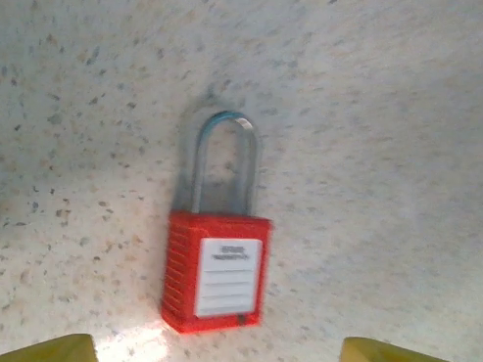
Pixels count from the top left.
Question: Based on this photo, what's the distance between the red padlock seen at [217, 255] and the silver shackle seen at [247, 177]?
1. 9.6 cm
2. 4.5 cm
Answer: 2.

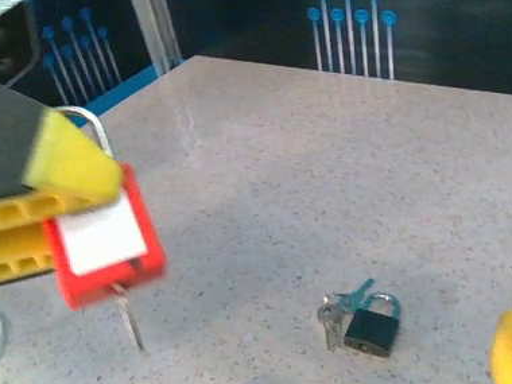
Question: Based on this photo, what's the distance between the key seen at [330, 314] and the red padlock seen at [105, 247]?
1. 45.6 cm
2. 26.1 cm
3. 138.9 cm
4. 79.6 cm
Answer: 2.

